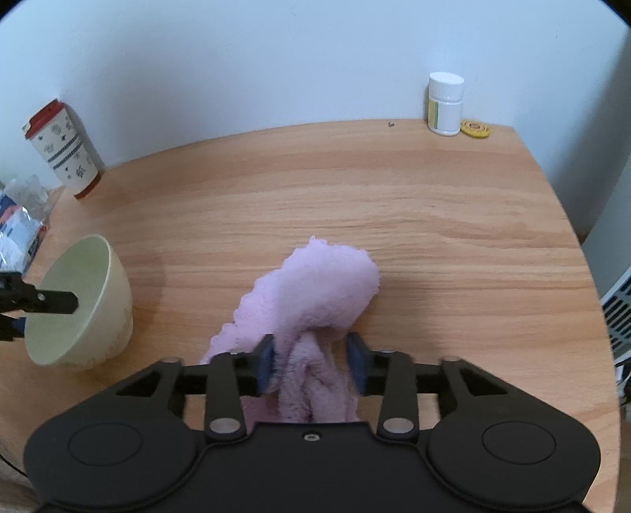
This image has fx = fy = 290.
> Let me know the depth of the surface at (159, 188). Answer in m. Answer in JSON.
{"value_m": 0.34}
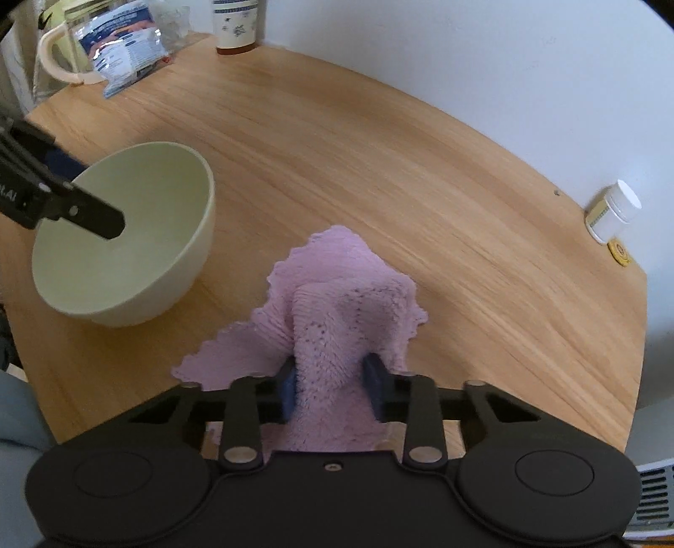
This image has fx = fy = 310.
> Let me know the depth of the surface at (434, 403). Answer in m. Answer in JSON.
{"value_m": 0.08}
